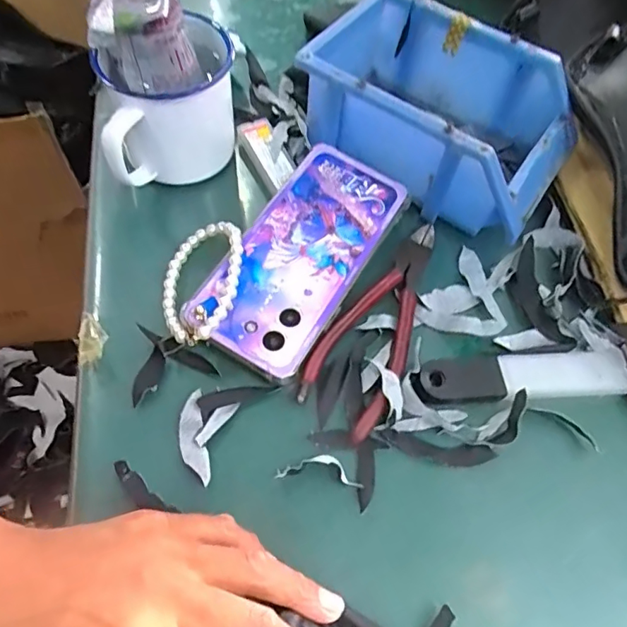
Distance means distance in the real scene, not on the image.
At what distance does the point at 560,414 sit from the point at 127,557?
23.8 centimetres

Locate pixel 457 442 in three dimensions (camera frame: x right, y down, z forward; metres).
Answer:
(0.081, 0.073, 0.299)

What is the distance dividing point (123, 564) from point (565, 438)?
239 mm

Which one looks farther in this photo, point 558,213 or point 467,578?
point 558,213

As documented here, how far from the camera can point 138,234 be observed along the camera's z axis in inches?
14.30

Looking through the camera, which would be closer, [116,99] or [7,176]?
[116,99]

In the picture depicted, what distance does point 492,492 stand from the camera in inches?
11.49

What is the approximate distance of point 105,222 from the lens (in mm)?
353

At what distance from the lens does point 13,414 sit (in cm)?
89.4

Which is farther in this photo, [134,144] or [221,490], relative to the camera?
[134,144]

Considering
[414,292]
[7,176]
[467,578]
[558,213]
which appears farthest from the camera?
[7,176]

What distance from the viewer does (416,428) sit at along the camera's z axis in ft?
1.00

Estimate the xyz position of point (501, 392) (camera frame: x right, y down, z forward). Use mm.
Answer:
(109, 46, 308)

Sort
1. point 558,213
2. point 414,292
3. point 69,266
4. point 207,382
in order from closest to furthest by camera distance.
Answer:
point 207,382 < point 414,292 < point 558,213 < point 69,266

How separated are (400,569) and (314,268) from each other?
17.6 cm

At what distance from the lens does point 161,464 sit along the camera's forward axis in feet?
0.93

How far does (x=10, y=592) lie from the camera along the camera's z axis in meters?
0.19

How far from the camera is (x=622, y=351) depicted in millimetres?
323

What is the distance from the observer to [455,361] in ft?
1.04

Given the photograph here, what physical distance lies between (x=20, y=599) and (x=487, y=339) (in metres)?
0.27

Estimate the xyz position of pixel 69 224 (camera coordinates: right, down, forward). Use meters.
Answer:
(-0.334, -0.122, 0.728)

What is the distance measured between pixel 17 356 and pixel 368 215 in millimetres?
826

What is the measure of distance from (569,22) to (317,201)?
311 millimetres
